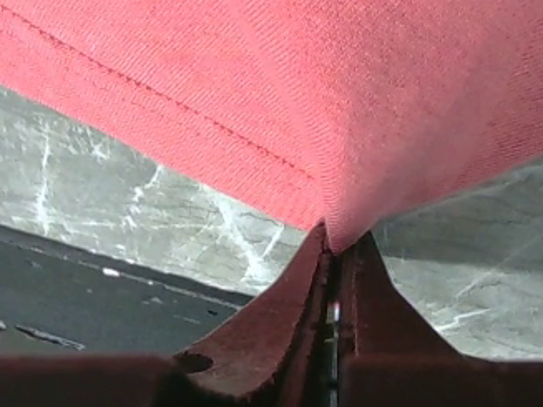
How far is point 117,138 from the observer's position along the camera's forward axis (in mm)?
148

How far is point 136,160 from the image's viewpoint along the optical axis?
0.157 metres

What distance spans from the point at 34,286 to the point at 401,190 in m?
0.163

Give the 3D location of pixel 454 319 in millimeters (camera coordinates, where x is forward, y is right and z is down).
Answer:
(163, 46, 30)

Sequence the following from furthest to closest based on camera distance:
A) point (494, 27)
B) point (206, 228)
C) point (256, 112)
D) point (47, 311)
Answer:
point (47, 311), point (206, 228), point (256, 112), point (494, 27)

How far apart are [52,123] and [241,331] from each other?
0.293 ft

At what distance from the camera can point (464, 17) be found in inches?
3.53

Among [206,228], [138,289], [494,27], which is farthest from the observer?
[138,289]

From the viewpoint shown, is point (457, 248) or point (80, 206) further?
point (80, 206)

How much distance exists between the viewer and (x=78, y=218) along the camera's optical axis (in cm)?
19.3

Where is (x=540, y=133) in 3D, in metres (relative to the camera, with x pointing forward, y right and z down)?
(0.102, 0.044, -0.011)

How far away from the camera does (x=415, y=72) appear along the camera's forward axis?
0.100 m

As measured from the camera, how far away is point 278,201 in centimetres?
14.4

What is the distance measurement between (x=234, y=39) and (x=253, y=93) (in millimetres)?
13

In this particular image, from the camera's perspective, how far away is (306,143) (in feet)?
0.406

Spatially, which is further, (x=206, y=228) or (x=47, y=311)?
(x=47, y=311)

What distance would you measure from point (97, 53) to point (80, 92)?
0.042ft

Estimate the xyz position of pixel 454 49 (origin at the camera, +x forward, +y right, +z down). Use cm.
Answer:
(9.5, 2.7, -2.3)

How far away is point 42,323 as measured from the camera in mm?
264

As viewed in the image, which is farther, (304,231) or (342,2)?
(304,231)

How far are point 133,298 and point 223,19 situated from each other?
13.2 cm

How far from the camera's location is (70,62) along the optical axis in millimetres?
133

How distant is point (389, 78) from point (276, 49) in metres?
0.019
